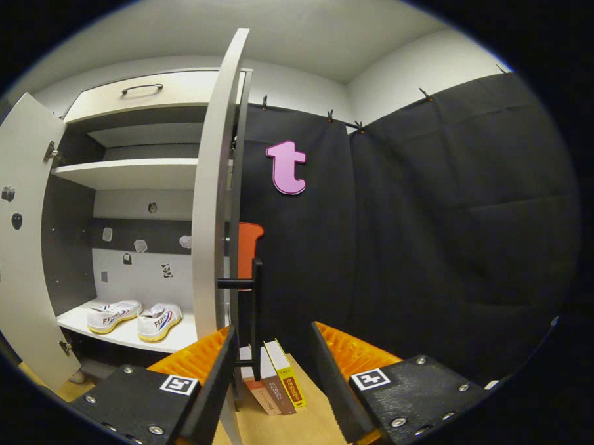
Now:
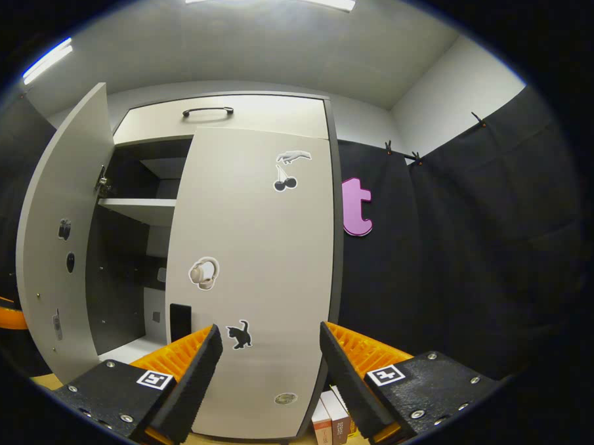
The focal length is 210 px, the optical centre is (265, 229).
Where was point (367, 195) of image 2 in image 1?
[302, 158]
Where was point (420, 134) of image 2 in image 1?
[369, 106]
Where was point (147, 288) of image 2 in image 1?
[94, 249]
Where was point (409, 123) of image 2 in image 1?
[362, 96]
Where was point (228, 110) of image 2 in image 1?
[158, 86]
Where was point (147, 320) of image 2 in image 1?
[97, 281]
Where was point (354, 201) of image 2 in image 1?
[287, 162]
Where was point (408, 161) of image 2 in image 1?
[350, 129]
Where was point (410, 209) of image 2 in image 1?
[346, 173]
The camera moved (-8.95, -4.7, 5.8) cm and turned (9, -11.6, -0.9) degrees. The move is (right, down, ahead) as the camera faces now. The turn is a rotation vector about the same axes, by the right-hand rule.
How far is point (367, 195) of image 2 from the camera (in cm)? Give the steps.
Match in image 1: (302, 158)
Lens distortion: too large to triangulate
Estimated depth ≈ 75.0 cm
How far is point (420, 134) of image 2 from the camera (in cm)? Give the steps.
Match in image 1: (369, 106)
Lens distortion: too large to triangulate
Estimated depth ≈ 108.4 cm
